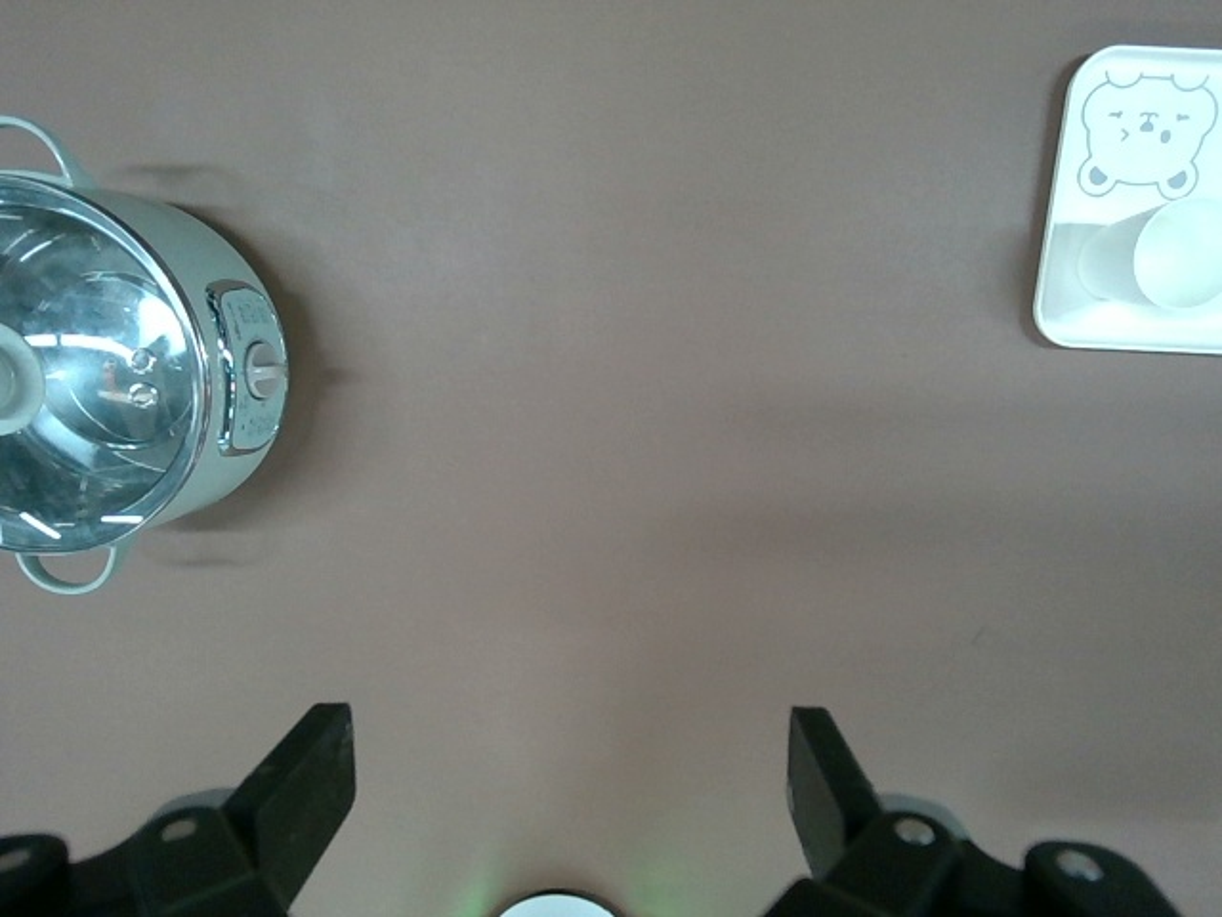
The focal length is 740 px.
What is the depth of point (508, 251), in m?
0.584
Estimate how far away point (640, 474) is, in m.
0.620
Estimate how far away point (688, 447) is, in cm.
61.5
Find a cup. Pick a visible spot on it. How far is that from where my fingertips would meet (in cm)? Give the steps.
Where the fingertips would meet: pixel (570, 746), depth: about 16.4 cm
Cup: pixel (1159, 256), depth: about 50.8 cm
Ahead = object depth - fingertip depth = 50.8 - 16.4 = 34.4 cm
Right of the fingertips: about 38.6 cm
Down from the fingertips: about -20.7 cm
Total distance = sqrt(ahead^2 + right^2 + down^2) = sqrt(34.4^2 + 38.6^2 + (-20.7)^2) = 55.7 cm
